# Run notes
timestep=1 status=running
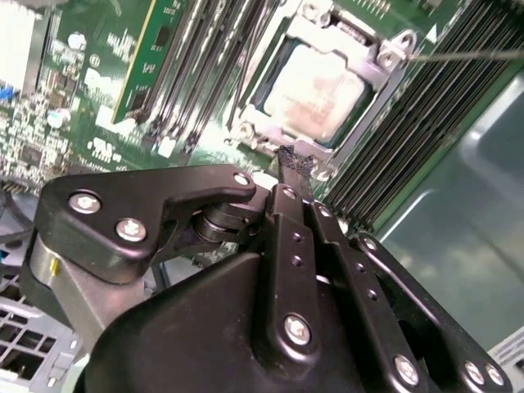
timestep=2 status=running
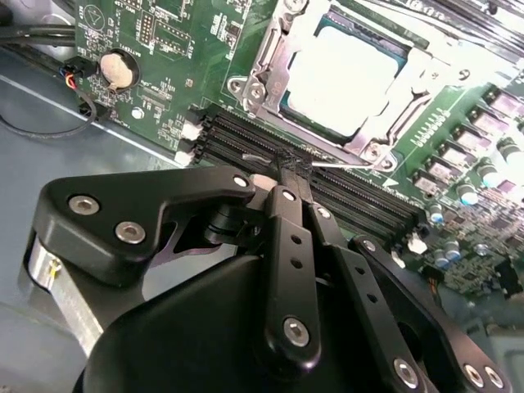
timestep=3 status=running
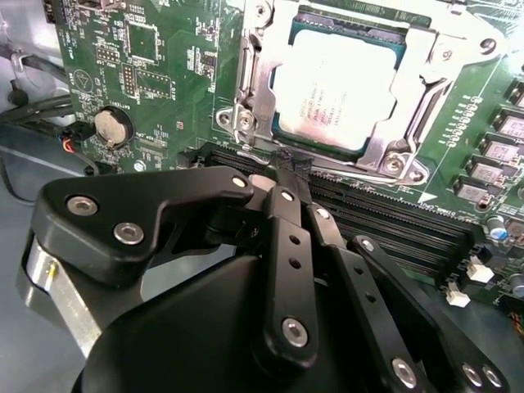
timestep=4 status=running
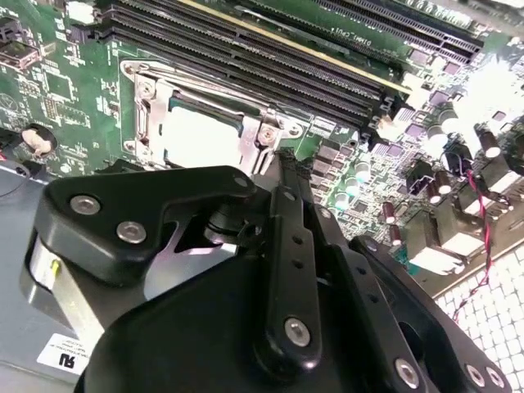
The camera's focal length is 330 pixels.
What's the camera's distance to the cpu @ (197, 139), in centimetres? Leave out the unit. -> 18.6
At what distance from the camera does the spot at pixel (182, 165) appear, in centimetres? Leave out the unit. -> 20.4
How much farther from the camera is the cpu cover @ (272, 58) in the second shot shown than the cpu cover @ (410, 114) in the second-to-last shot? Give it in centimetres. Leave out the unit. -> 2.8
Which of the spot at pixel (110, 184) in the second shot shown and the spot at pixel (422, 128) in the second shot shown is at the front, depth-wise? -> spot at pixel (110, 184) in the second shot shown
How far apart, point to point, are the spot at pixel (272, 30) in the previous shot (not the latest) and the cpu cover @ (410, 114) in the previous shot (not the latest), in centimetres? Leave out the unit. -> 6.3
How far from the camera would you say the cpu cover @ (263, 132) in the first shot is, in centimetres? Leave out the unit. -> 18.3
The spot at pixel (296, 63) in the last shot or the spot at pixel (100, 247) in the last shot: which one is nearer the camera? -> spot at pixel (100, 247) in the last shot
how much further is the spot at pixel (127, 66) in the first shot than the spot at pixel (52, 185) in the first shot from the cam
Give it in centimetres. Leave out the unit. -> 10.3
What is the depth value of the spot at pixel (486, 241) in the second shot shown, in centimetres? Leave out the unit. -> 19.5
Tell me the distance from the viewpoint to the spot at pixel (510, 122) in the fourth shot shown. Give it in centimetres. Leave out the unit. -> 14.9
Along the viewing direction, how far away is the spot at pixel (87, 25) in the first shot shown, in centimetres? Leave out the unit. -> 16.3
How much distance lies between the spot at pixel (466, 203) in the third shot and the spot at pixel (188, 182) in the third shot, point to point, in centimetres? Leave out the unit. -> 12.5
